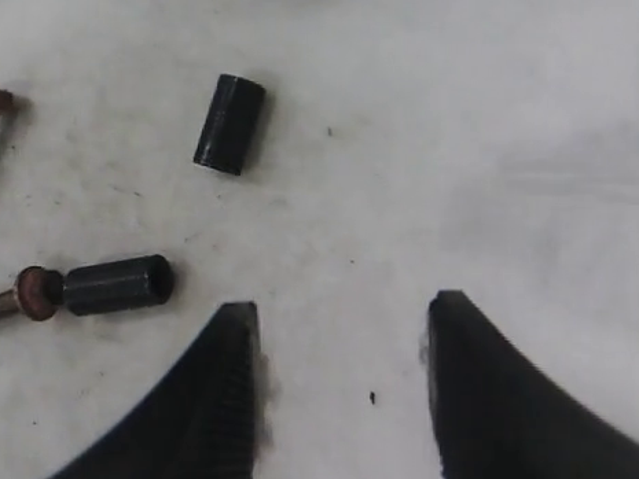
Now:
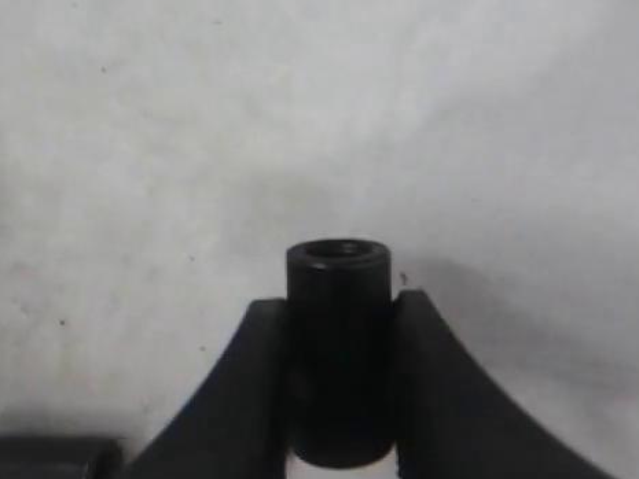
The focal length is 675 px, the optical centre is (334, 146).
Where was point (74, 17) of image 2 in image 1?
[142, 1]
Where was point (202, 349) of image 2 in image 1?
[225, 198]
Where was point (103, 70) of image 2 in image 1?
[159, 30]
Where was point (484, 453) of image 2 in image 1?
on the gripper
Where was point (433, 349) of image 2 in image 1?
on the gripper
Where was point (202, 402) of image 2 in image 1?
on the gripper
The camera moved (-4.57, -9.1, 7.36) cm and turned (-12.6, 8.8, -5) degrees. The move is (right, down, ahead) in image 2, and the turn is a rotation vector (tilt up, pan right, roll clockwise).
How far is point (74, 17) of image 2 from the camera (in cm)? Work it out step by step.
Match in image 1: (142, 1)
Lens distortion: small
Without the rotation = (142, 1) rotated by (12.6, -8.8, 5) degrees = (25, -204)
Parallax in y = -204 - 17 = -221 px
Pixels from centre = -204 - 146 = -350 px
Depth = (focal length × move down - pixels from centre × move ahead) / parallax = (675 × (-9.1) - (-350) × 7.36) / (-221) = (-6142.5 - (-2576)) / (-221) = -3566.5 / (-221) = 16.1 cm
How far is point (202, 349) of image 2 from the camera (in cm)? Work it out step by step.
Match in image 1: (225, 198)
Lens distortion: small
Without the rotation = (225, 198) rotated by (12.6, -8.8, 5) degrees = (116, 33)
Parallax in y = 33 - 349 = -316 px
Pixels from centre = 33 - 146 = -113 px
Depth = (focal length × move down - pixels from centre × move ahead) / parallax = (675 × (-9.1) - (-113) × 7.36) / (-316) = (-6142.5 - (-831.68)) / (-316) = -5310.82 / (-316) = 16.8 cm
